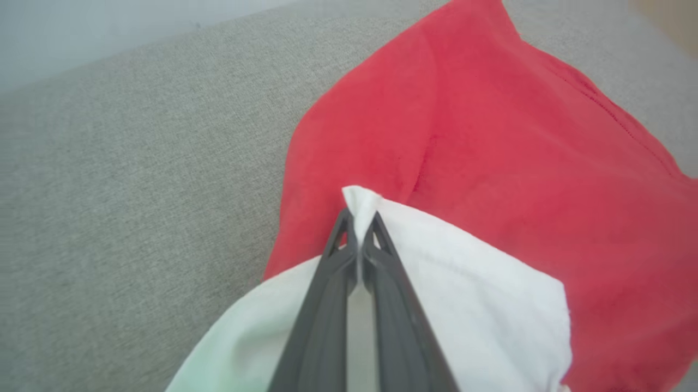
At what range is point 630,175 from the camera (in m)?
0.178

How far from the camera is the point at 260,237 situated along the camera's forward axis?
0.450 feet

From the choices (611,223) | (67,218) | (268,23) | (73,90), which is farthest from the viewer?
(268,23)

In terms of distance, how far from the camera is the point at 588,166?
0.173m

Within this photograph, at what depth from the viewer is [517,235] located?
136 mm

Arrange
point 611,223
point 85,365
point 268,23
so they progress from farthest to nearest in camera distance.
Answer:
1. point 268,23
2. point 611,223
3. point 85,365

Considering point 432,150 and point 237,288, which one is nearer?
point 237,288

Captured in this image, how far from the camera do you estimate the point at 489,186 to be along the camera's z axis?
5.82 inches

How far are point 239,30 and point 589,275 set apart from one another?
0.973 ft

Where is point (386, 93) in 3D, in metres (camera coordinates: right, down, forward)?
(0.022, -0.054, 0.153)

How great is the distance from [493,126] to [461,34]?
70 mm

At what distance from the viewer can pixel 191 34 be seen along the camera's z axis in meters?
0.219

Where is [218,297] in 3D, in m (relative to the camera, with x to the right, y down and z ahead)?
(-0.060, 0.051, 0.122)

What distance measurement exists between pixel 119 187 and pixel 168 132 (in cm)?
4.2

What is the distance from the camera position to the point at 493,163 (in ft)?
0.523

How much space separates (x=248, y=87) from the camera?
0.188 metres

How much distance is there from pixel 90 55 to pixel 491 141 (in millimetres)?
441

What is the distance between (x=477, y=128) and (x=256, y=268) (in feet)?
0.507

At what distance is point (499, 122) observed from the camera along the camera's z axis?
0.175 meters

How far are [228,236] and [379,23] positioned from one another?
22.6 cm

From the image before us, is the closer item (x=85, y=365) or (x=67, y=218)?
(x=85, y=365)

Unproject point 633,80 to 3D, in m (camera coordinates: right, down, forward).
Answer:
(0.290, -0.108, 0.256)
